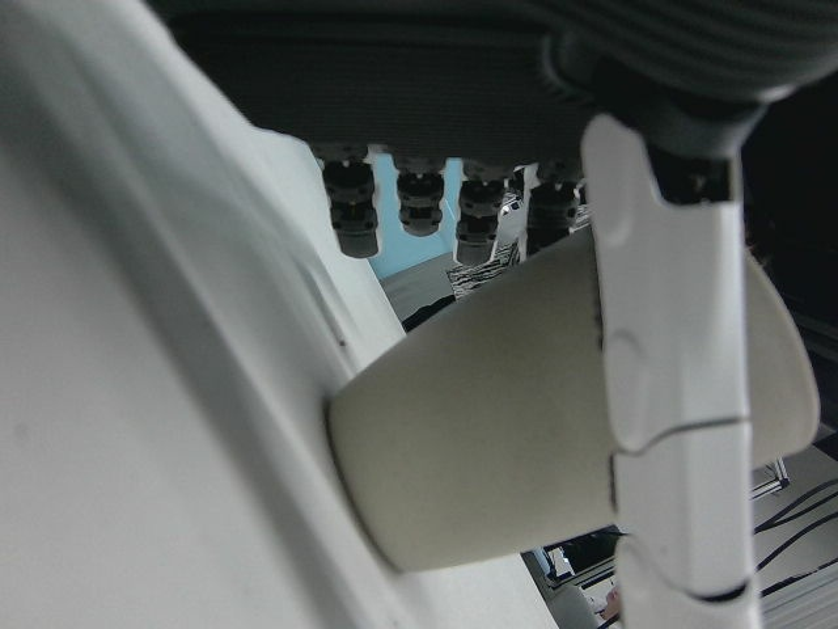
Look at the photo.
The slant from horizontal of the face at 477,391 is 79 deg.
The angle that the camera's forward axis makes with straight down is 88 deg.
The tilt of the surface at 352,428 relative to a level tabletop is 65 deg.
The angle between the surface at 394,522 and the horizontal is 66 deg.
